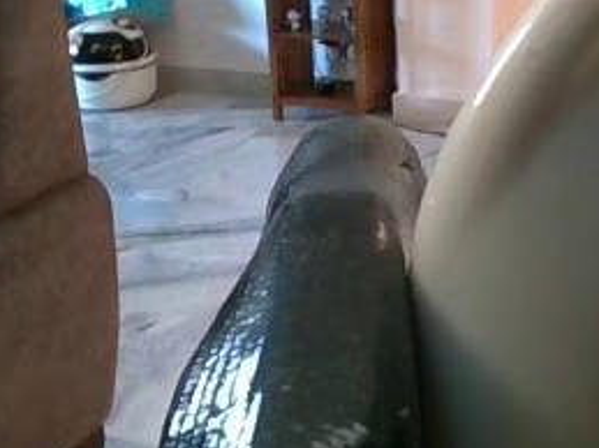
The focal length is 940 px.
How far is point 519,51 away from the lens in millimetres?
60

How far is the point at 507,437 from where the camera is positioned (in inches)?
2.68

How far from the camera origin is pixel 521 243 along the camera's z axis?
0.062m

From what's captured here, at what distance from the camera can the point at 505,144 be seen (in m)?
0.061

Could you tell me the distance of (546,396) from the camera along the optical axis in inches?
2.59

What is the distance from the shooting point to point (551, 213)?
0.201ft
